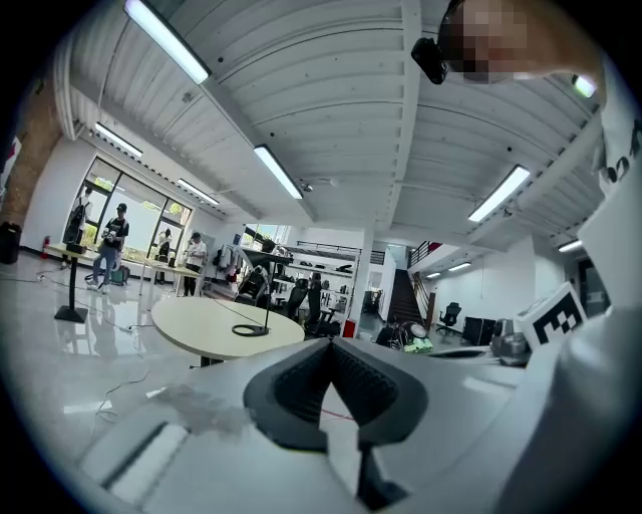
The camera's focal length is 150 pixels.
> Estimate the distance from the camera to the spot at pixel (391, 208). Answer in m.
2.26 m
> Next: the spot at pixel (421, 189) or the spot at pixel (206, 186), which is closer to the camera?
the spot at pixel (421, 189)
> Tell me the distance from the viewpoint to the spot at pixel (250, 331). Answer in m.
0.68 m
